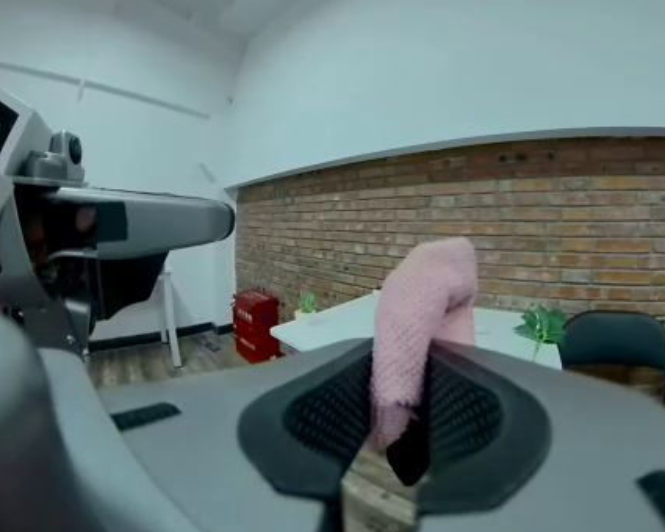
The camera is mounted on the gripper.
(1) How far into the scene is the cloth at (416, 323), counting from the camera?
Solution: 0.09 m
(2) Which one is less deep in the scene, pixel (235, 349) or pixel (398, 193)?
Solution: Pixel (398, 193)
(3) please estimate depth for pixel (213, 315)
Solution: 2.48 m
(4) Pixel (316, 172) nearer to the lens than pixel (233, 105)?
Solution: Yep
(5) What's the distance to pixel (279, 115) from the camera position?
Solution: 1.50 m
(6) I want to know how far pixel (485, 212) is from the camera.
Solution: 0.78 m
